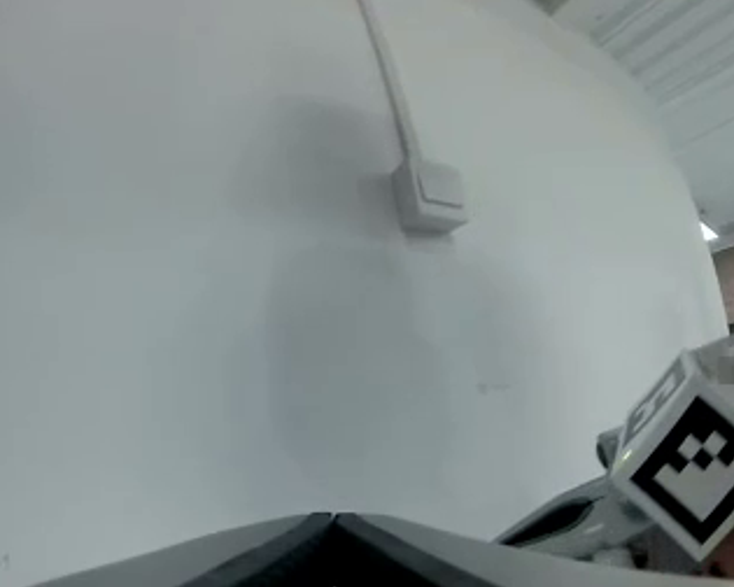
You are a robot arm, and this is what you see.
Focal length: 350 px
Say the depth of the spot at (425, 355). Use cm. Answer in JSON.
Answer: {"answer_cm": 42.1}
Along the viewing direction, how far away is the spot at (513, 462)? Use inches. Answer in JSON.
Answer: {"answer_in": 17.6}
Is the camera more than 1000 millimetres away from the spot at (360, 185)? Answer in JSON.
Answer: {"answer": false}
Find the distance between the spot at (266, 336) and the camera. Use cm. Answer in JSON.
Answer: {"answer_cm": 33.8}
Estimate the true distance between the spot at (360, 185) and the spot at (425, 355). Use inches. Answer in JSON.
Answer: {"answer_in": 9.0}
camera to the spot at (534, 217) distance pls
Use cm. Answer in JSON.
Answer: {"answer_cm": 62.0}
